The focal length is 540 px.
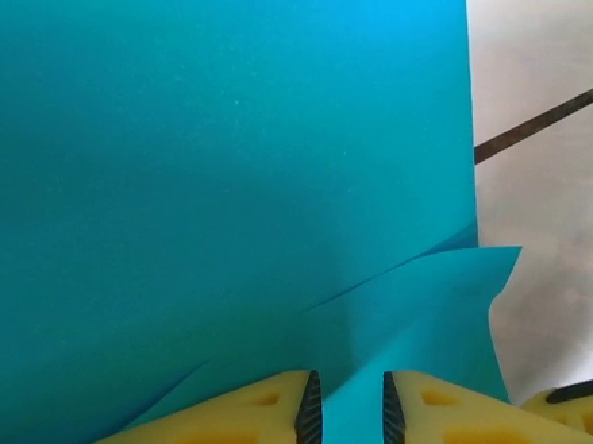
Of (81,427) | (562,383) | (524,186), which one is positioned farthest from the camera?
(562,383)

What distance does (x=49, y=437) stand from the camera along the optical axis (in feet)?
0.234

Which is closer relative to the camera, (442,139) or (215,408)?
(215,408)

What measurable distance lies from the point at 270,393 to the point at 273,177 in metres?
0.033

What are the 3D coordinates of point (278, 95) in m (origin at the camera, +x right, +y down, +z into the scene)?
(-0.003, -0.019, 0.081)

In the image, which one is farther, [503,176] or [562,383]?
[562,383]

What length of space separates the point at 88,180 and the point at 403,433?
0.166 ft

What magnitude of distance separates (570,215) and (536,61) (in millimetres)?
48

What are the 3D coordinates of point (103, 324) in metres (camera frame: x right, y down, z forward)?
(-0.025, 0.013, 0.072)

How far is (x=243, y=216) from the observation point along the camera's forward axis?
0.266 feet

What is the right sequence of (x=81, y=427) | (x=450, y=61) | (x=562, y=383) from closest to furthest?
(x=81, y=427), (x=450, y=61), (x=562, y=383)

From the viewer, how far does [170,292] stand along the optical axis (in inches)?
3.02

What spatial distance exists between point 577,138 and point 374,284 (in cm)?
8.1

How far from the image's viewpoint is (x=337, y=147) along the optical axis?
3.50 inches

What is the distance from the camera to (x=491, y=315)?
0.423ft

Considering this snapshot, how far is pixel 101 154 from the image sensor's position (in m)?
0.068

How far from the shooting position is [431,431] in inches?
2.66

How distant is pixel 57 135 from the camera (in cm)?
6.4

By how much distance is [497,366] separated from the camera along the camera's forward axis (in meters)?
0.130

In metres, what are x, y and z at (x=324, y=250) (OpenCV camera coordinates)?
(0.005, 0.005, 0.092)

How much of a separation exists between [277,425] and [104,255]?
0.031 meters

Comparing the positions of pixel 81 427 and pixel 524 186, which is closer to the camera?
pixel 81 427
